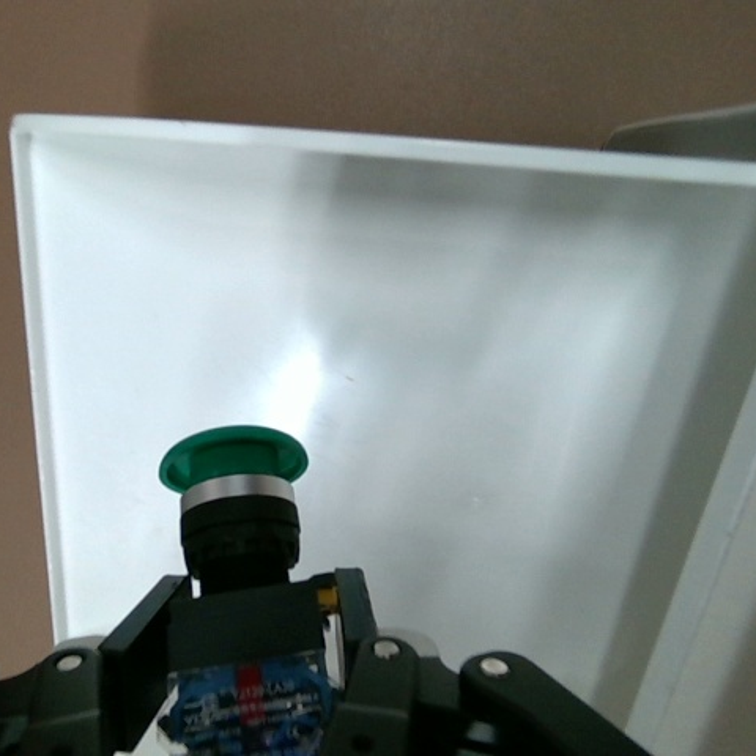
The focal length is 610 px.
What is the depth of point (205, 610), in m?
0.13
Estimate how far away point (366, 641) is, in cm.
11.9
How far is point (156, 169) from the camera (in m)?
0.23
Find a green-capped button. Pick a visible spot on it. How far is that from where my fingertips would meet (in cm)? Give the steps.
Where the fingertips would meet: pixel (258, 602), depth ≈ 16.4 cm
Green-capped button: pixel (233, 449), depth ≈ 15.9 cm
Ahead = object depth - fingertip depth = 15.9 - 16.4 = -0.5 cm
Right of the fingertips ≈ -0.6 cm
Down from the fingertips ≈ -4.2 cm
Distance = sqrt(ahead^2 + right^2 + down^2) = sqrt((-0.5)^2 + (-0.6)^2 + (-4.2)^2) = 4.3 cm
